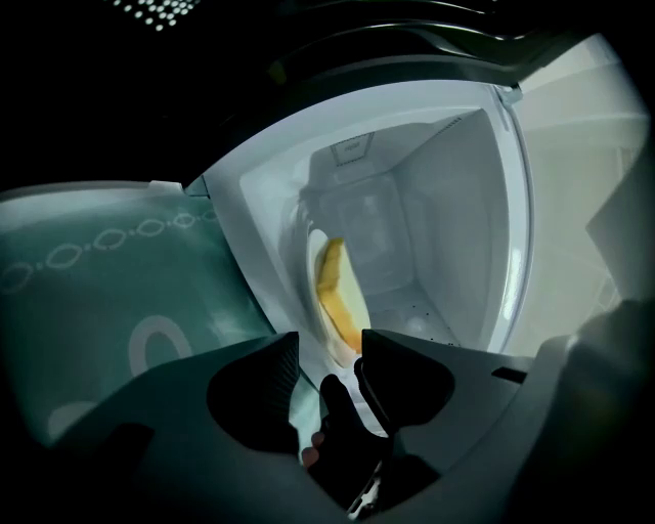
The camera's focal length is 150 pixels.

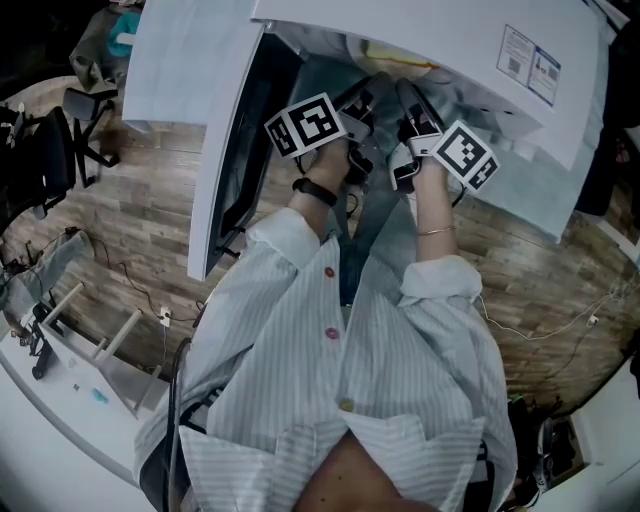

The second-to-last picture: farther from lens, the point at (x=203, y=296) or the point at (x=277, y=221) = The point at (x=277, y=221).
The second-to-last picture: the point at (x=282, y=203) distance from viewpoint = 5.6 in.
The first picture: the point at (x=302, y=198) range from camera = 7.5 in.
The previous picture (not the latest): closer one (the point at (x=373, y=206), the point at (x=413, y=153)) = The point at (x=413, y=153).
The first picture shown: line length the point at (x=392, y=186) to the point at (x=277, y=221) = 10.3 in.
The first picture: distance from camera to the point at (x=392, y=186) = 11.2 in.
